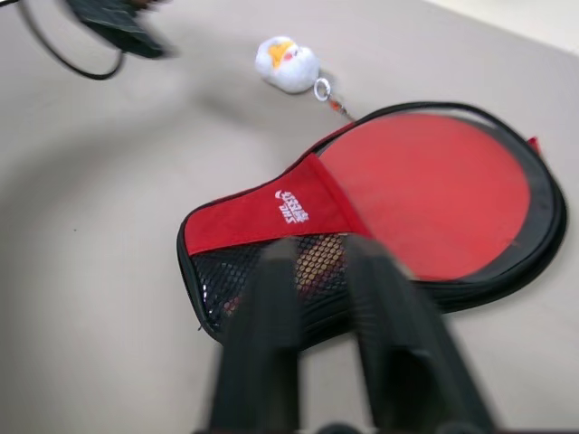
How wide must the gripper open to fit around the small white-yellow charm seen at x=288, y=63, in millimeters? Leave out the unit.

45

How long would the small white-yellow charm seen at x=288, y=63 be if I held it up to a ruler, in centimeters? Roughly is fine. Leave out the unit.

6

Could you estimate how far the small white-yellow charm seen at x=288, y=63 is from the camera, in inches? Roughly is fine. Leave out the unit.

13

